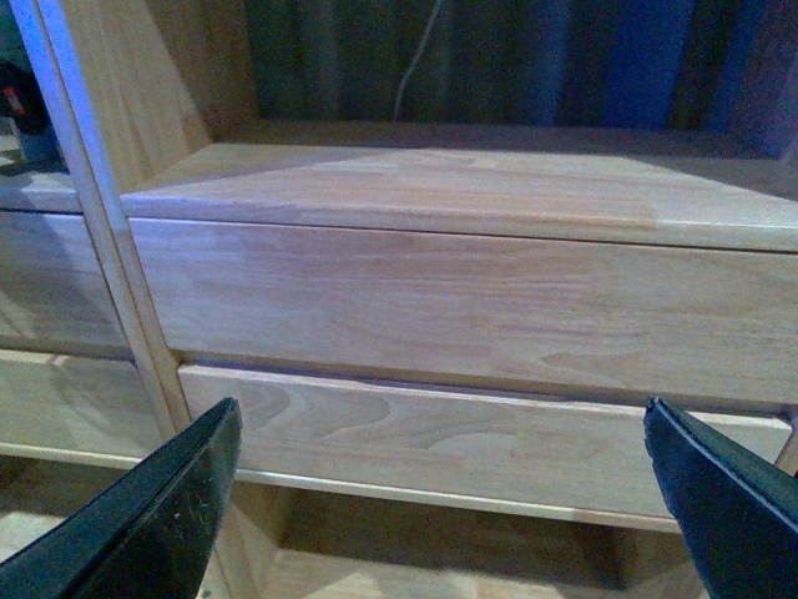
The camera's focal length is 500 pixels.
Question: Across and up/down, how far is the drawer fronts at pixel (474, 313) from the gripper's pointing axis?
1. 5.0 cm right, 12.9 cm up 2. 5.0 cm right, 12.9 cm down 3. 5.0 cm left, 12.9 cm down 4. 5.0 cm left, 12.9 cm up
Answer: 2

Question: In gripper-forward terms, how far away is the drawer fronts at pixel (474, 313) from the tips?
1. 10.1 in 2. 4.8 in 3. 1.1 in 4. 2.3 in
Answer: 1

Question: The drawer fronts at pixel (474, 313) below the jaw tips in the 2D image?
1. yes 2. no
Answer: 2

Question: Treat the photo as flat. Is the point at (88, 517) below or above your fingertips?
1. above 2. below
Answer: 2

